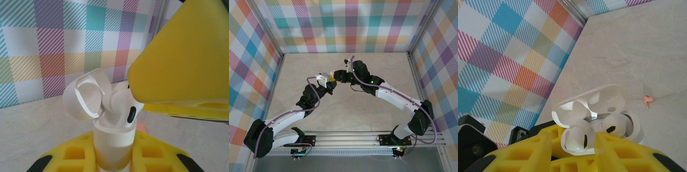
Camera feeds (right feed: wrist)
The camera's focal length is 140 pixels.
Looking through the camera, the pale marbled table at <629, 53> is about 44.9 cm away.
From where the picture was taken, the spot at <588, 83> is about 51.7 cm away.
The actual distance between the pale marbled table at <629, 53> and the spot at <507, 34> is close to 46.5 cm.
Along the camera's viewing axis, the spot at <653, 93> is 35.1 cm out.
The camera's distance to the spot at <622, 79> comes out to 42.8 cm.
